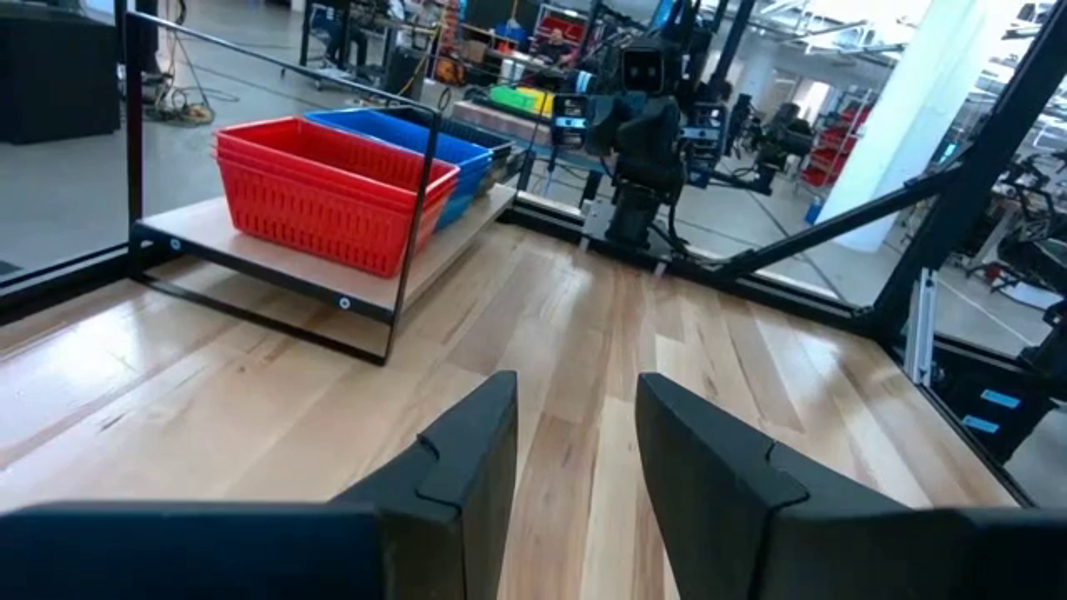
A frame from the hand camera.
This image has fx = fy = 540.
Q1. How wide must the gripper open to fit around the red basket @ (320, 184) (centimeters)? Format: JSON
A1. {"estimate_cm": 14.6}

Q2. I'd like to know the distance between the blue basket @ (397, 127) and the red basket @ (320, 184). Give it in centimeters. Format: JSON
A2. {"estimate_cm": 22.7}

Q3. Estimate the camera's range to the red basket @ (320, 184). Give it in centimeters. Format: JSON
A3. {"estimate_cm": 37.3}

